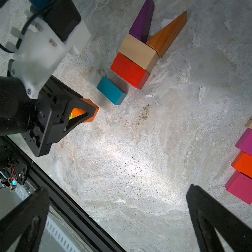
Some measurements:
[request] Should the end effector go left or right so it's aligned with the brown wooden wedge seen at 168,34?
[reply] right
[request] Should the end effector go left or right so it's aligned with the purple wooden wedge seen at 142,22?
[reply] right
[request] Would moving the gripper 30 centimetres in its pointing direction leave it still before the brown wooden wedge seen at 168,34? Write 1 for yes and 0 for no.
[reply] 0
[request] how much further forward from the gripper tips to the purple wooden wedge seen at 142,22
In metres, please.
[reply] 0.208
